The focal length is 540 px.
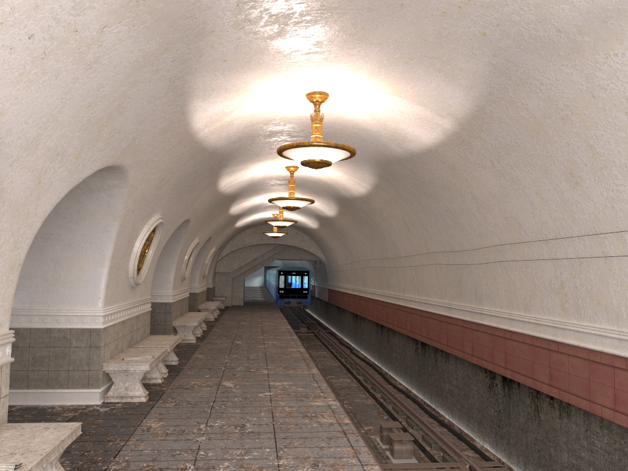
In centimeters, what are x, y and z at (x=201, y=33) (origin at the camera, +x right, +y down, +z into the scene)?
(-93, -166, 447)

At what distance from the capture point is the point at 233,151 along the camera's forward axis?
9076 mm

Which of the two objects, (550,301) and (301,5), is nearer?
(301,5)

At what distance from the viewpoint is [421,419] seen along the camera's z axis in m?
9.57

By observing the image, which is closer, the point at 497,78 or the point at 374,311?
the point at 497,78

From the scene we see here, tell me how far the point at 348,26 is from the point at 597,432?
4965 mm

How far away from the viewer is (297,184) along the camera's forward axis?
14081 millimetres

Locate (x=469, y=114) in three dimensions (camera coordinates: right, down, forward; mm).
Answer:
(1747, -1361, 6111)

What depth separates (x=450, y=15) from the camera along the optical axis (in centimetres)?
454

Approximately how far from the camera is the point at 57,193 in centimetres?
470

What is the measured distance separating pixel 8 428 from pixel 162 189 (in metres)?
4.39

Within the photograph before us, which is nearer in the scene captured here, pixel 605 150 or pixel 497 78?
pixel 605 150

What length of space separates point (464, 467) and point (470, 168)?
13.5 feet

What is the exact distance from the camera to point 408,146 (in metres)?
8.09

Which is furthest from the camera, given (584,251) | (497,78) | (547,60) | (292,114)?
(292,114)

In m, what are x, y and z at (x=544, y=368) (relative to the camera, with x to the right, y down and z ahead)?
(2.87, 1.66, 6.78)

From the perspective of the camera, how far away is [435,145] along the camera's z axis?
742 cm

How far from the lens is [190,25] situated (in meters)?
4.25

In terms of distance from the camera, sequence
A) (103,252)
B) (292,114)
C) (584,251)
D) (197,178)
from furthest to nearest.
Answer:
1. (197,178)
2. (292,114)
3. (103,252)
4. (584,251)

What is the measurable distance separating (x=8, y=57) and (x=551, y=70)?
13.3ft

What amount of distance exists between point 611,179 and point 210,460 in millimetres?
4491

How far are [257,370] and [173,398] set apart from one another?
8.04 feet

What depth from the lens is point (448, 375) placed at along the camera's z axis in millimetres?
10406
